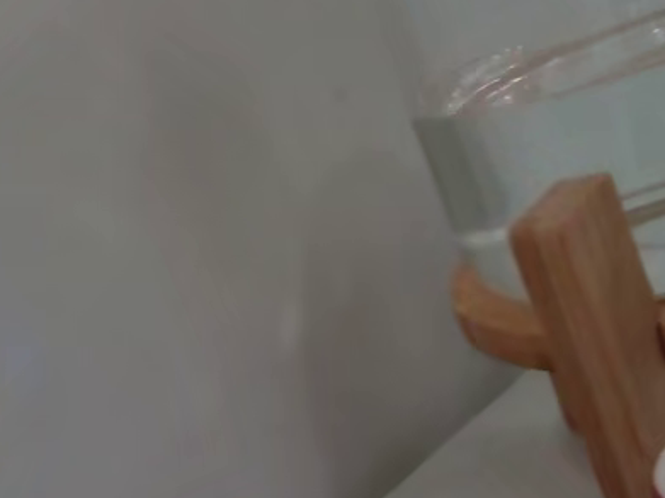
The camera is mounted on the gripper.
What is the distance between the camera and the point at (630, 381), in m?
Maybe 0.255m.
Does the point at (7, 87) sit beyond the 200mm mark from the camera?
yes
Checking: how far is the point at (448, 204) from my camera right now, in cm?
About 32.6cm from the camera.
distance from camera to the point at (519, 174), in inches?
The depth is 11.4in.
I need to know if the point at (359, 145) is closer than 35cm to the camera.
no
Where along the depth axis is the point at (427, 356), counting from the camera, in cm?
Roughly 49.0cm from the viewpoint.
